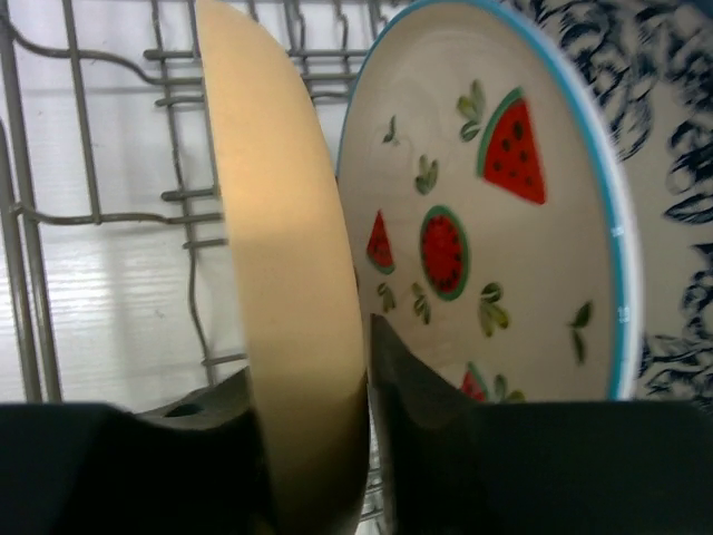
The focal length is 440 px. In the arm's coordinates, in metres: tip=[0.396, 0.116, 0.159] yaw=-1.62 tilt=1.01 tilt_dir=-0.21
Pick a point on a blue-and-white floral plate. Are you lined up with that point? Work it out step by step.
Blue-and-white floral plate: pixel (681, 201)
Going straight down, the gripper lands at: (297, 325)
Offset right in the picture ≈ 0.100 m
Offset up in the picture ≈ 0.038 m
Picture right, in the arm's axes = (cos(yaw), sin(yaw)) = (cos(-1.62), sin(-1.62)) = (-0.049, -0.999)
Picture up, in the arm's axes = (-sin(yaw), cos(yaw)) = (0.999, -0.049)
Move = offset right · picture right + offset up · picture up = 0.100 · (-0.049, -0.999) + 0.038 · (0.999, -0.049) = (0.033, -0.102) m
Goal = tip + move = (0.396, 0.116) + (0.033, -0.102) = (0.429, 0.014) m
Length of the move = √(0.033² + (-0.102)²) = 0.107 m
Lined up (within 0.02 m)? 0.107 ≥ 0.02, so no
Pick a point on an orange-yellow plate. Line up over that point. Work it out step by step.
Orange-yellow plate: pixel (284, 256)
Going straight down, the gripper lands at: (297, 325)
Offset right in the picture ≈ -0.026 m
Offset up in the picture ≈ 0.014 m
Picture right, in the arm's axes = (cos(yaw), sin(yaw)) = (cos(-1.62), sin(-1.62)) = (-0.049, -0.999)
Picture up, in the arm's axes = (-sin(yaw), cos(yaw)) = (0.999, -0.049)
Move = offset right · picture right + offset up · picture up = -0.026 · (-0.049, -0.999) + 0.014 · (0.999, -0.049) = (0.015, 0.025) m
Goal = tip + move = (0.396, 0.116) + (0.015, 0.025) = (0.411, 0.141) m
Length of the move = √(0.015² + 0.025²) = 0.029 m
Lined up already (within 0.02 m)? 0.029 ≥ 0.02, so no
